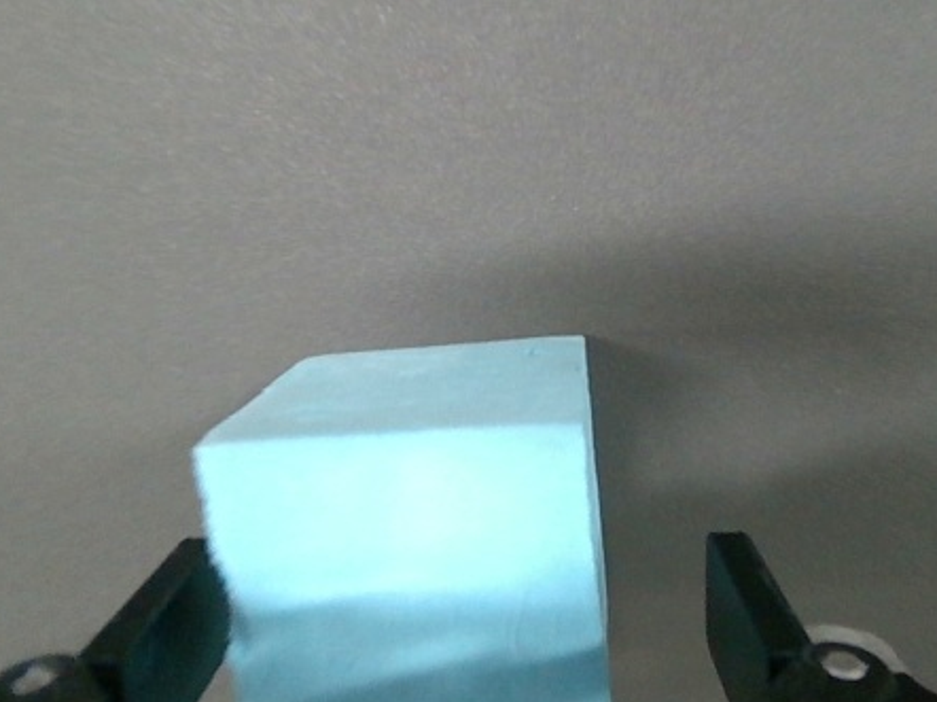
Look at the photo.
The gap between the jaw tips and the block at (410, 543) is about 5 centimetres.
